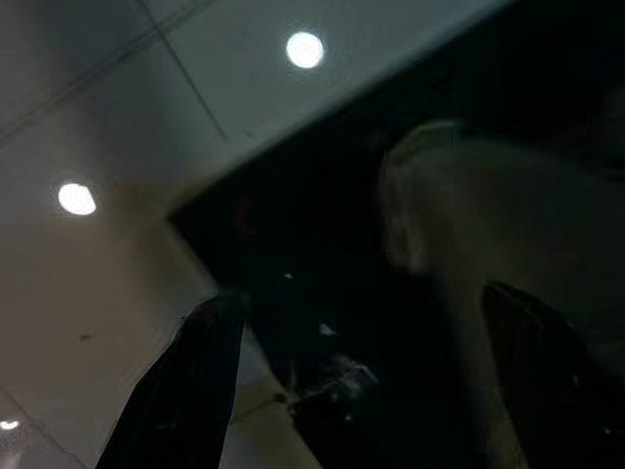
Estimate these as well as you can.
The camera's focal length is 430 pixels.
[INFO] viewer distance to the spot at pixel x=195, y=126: 63 centimetres
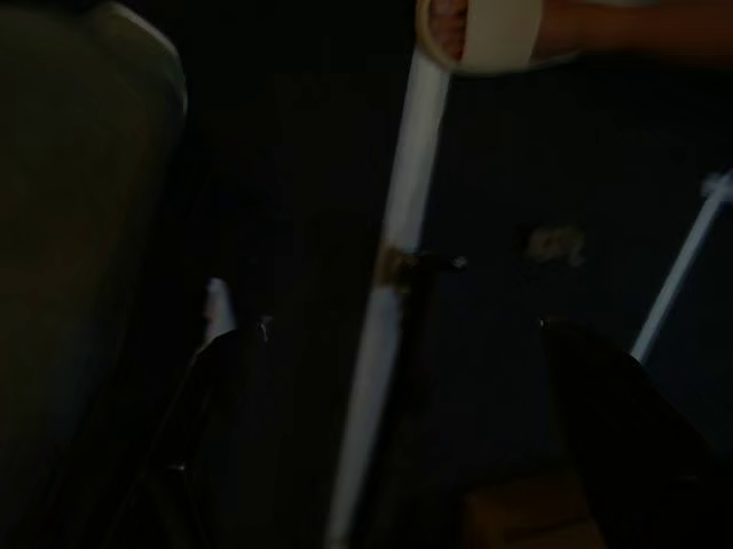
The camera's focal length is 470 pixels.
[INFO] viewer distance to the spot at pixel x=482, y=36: 46 centimetres
